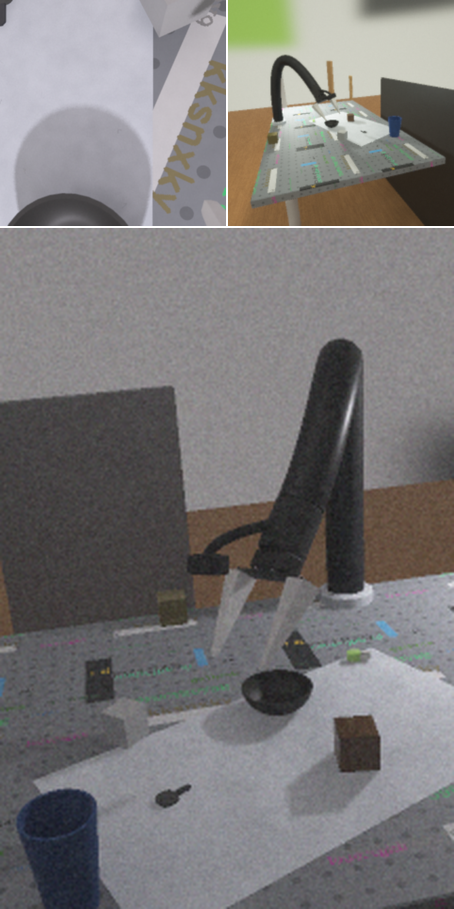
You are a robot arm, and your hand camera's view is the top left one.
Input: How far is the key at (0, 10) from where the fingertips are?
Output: 0.179 meters.
